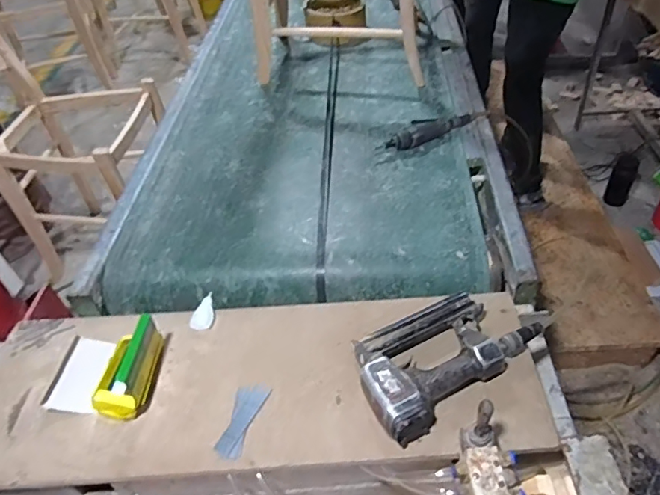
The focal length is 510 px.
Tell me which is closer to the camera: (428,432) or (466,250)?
(428,432)

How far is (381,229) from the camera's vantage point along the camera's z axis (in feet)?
3.711

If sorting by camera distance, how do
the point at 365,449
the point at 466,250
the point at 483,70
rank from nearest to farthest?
the point at 365,449
the point at 466,250
the point at 483,70

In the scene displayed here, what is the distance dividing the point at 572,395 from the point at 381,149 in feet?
3.203

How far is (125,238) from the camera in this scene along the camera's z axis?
1168 mm

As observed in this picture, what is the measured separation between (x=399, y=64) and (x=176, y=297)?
106.9 centimetres

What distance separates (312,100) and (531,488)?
3.974 feet

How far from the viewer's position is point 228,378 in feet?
2.604

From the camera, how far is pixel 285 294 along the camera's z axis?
108.0cm

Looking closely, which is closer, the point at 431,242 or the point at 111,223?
the point at 431,242

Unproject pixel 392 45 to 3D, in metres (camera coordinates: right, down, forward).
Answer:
(0.227, -0.725, 1.810)

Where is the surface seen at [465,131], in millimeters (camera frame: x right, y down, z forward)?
(379, -322, 1386)

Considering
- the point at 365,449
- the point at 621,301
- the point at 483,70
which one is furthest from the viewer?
the point at 483,70

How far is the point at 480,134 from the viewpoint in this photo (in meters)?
1.362

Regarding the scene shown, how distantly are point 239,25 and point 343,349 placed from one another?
5.322 ft

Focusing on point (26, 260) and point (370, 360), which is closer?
point (370, 360)

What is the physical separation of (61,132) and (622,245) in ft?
7.101

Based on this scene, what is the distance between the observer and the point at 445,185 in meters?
1.223

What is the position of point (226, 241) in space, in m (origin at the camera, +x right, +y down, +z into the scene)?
(-0.219, -0.013, 1.130)

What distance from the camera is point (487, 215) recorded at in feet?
4.262

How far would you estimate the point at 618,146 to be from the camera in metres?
2.392

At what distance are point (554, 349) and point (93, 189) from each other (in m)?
1.926

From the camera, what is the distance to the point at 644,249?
1.874 metres
